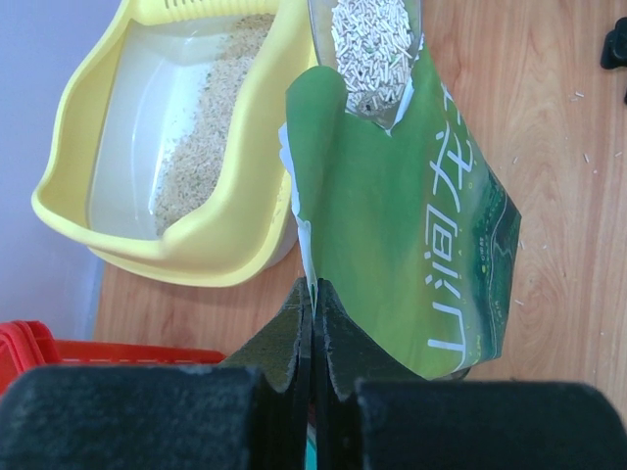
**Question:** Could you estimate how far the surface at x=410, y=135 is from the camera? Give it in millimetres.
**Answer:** 200 millimetres

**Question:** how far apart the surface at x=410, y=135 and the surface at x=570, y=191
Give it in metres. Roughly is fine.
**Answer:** 0.24 metres

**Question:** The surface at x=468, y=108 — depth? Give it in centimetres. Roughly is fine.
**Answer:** 41 centimetres

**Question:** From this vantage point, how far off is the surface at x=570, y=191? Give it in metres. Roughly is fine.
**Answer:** 0.36 metres

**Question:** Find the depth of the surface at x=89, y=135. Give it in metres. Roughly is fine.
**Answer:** 0.48 metres

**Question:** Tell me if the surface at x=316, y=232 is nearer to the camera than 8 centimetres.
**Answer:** no

